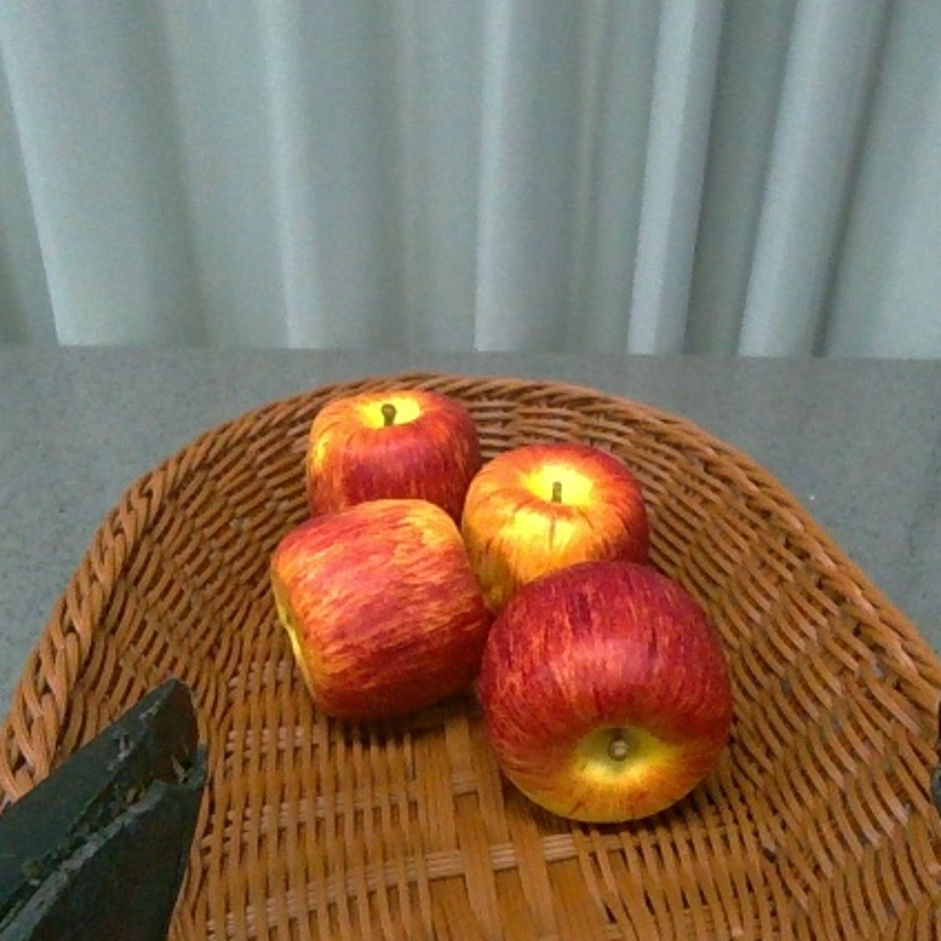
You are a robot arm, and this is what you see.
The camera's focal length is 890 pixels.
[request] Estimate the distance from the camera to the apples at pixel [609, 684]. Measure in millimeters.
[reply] Its depth is about 221 millimetres.
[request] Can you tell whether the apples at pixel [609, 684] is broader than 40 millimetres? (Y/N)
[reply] Y
